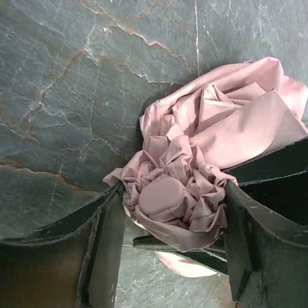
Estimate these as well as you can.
> Where does the umbrella at pixel [225, 123] sit laterally compared with the fingertips?
right by 3.2cm
> Question for the scene: gripper goes 8cm ahead in its facing direction — is the umbrella at pixel [225, 123] still beyond it?
nope
